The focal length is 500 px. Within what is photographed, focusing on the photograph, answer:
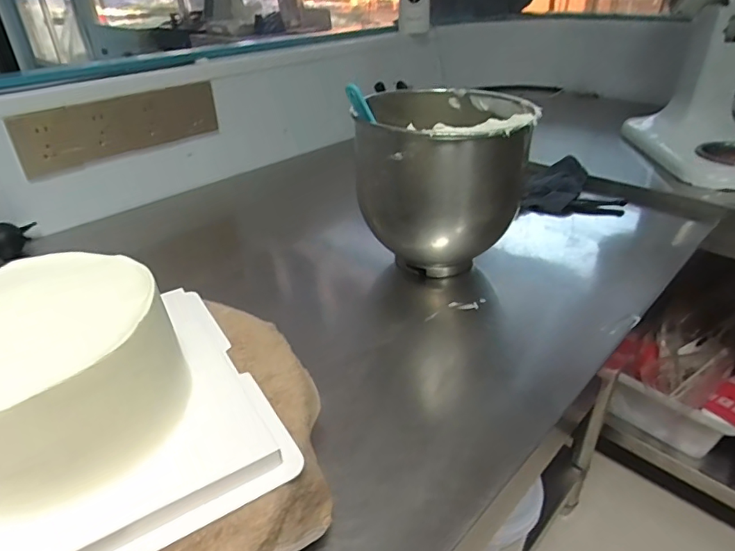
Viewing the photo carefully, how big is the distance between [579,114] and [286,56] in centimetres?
95.7

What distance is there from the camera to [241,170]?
3.452 feet

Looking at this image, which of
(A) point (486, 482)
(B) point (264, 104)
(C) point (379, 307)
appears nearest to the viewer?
(A) point (486, 482)

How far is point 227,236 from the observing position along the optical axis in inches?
42.84

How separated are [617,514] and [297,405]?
1182 millimetres

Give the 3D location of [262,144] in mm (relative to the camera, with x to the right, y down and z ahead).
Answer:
(-224, -279, 1064)

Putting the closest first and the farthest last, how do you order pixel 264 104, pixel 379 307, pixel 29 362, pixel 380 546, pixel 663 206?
pixel 29 362 < pixel 380 546 < pixel 379 307 < pixel 663 206 < pixel 264 104

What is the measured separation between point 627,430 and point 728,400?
0.24m

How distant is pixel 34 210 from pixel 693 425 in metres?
1.33

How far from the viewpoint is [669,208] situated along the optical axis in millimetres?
890

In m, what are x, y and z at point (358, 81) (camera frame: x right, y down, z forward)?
(-0.021, -0.440, 1.137)

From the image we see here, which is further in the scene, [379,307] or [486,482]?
[379,307]

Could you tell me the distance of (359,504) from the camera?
1.316ft

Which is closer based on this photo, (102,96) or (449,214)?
(449,214)

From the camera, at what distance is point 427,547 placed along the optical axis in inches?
14.42

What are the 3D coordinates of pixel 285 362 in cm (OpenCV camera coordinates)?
(-6.4, 6.8, 39.1)

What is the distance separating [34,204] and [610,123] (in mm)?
1397

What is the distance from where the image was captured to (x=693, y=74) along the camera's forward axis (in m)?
1.08

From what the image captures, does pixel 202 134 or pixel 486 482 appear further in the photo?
pixel 202 134

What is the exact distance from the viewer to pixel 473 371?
0.67 meters

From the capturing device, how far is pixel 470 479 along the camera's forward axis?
0.41m

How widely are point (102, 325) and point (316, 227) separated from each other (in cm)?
84.6

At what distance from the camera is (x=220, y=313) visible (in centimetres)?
44.5
